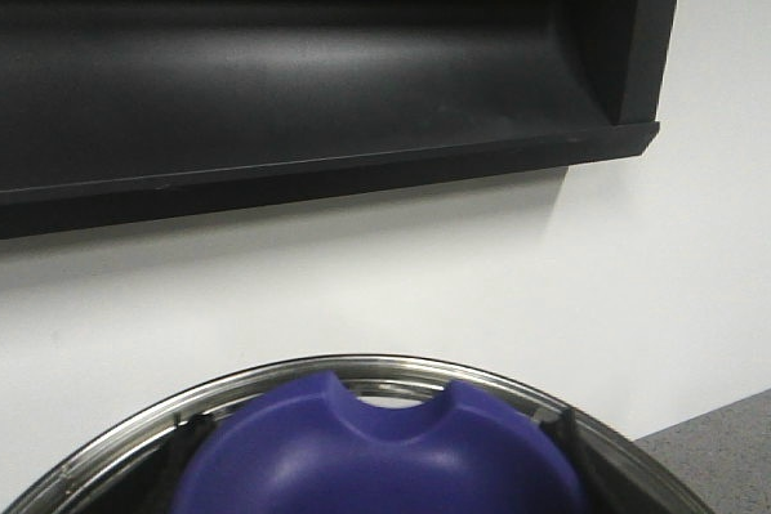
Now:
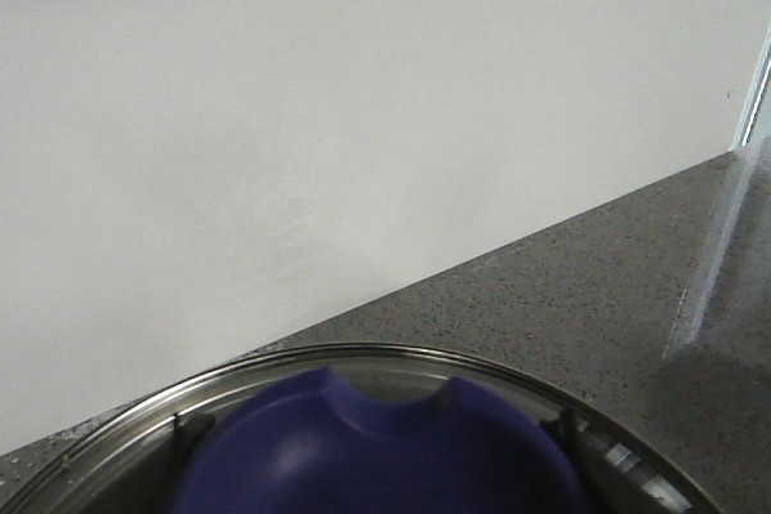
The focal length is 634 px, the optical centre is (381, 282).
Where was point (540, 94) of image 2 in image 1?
[636, 339]
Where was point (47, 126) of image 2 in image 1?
hidden
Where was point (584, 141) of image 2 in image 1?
[674, 372]
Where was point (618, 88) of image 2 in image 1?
[701, 332]
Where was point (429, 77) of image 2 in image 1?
[551, 331]
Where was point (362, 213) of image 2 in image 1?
hidden
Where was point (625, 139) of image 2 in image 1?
[710, 371]
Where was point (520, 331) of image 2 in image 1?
out of view
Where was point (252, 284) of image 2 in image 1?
hidden
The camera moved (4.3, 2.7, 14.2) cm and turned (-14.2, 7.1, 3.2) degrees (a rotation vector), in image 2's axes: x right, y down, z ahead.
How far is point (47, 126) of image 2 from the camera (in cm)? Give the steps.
Same point in image 1: hidden, so can't triangulate
Estimated depth ≈ 28.1 cm
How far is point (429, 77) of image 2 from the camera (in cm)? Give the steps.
Same point in image 1: (551, 331)
Lens distortion: small
With the camera's turn undone = (551, 331) rotated by (14.2, -7.1, -3.2) degrees = (468, 166)
Parallax in y = 166 - 77 = 89 px
Pixels from centre = 166 - 282 = -116 px
Depth = (focal length × move down - pixels from centre × move ahead) / parallax = (634 × 2.7 - (-116) × 14.2) / 89 = (1711.8 - (-1647.2)) / 89 = 3359 / 89 = 37.7 cm
